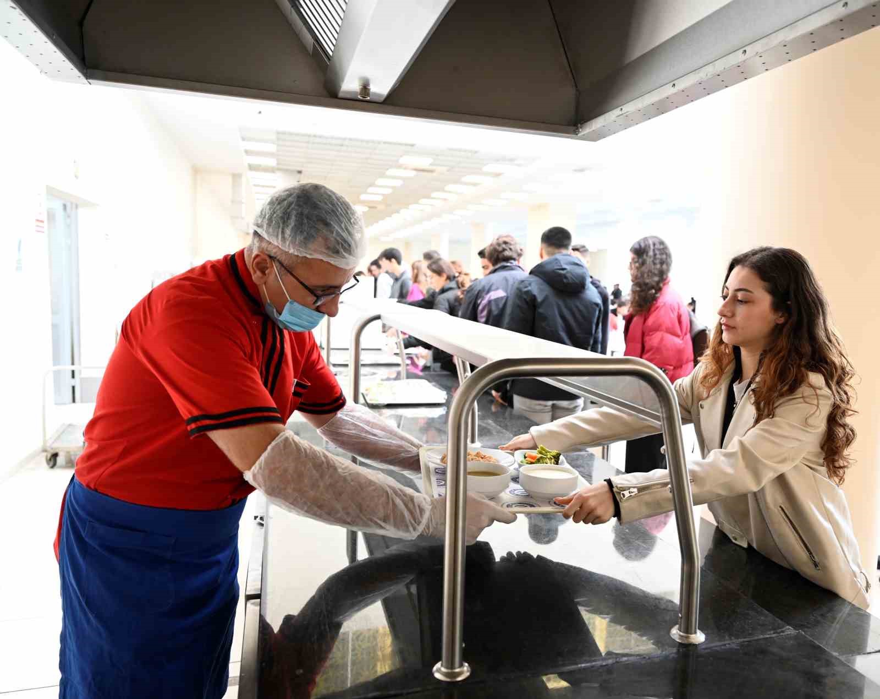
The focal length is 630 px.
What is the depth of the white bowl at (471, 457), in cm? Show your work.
Opposite edges: (420, 457), (514, 459)
Actual span ≈ 20.6 cm
Apparent span = √((514 - 420)² + (459 - 457)²) = 94 px
Distance = focal length · actual span / apparent span = 630 · 20.6 / 94 = 138.1 cm
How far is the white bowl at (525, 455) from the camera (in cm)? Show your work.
Opposite edges: (513, 458), (565, 458)
Actual span ≈ 11.5 cm
Apparent span = 565 - 513 = 52 px
Distance = focal length · actual span / apparent span = 630 · 11.5 / 52 = 139.3 cm
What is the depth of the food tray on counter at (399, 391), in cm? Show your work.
Opposite edges: (361, 395), (445, 391)
Actual span ≈ 35.4 cm
Apparent span = √((445 - 361)² + (395 - 391)²) = 84 px
Distance = focal length · actual span / apparent span = 630 · 35.4 / 84 = 265.5 cm
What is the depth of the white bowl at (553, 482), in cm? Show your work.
Opposite edges: (519, 482), (578, 482)
Actual span ≈ 10.9 cm
Apparent span = 578 - 519 = 59 px
Distance = focal length · actual span / apparent span = 630 · 10.9 / 59 = 116.4 cm
